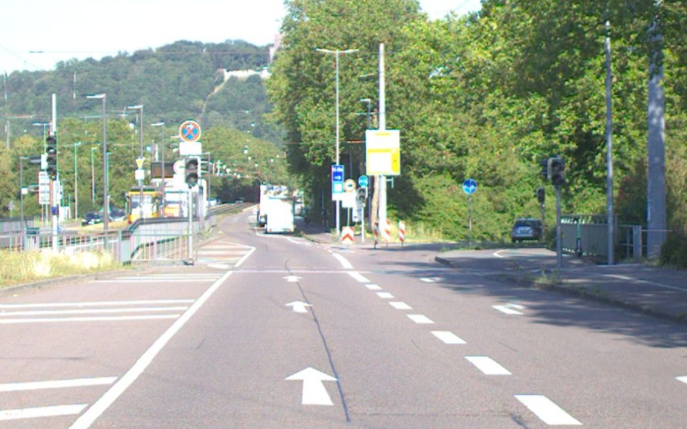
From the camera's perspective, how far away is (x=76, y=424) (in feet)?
61.5

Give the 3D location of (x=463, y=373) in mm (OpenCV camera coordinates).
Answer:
(1188, 1561, 26106)

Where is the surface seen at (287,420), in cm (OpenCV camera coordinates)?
(-42, 153, 1969)

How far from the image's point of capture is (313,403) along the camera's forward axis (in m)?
21.5

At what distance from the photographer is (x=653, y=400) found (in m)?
22.3

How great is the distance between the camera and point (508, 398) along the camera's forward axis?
2249 centimetres

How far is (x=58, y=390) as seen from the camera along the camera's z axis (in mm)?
22299

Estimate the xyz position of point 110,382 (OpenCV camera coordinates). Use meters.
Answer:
(-2.07, 1.48, 23.46)

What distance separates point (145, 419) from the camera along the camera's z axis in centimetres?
1960

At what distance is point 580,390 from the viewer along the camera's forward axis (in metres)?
23.5

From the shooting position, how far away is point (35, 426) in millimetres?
18722

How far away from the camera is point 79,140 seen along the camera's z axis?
70.2 metres
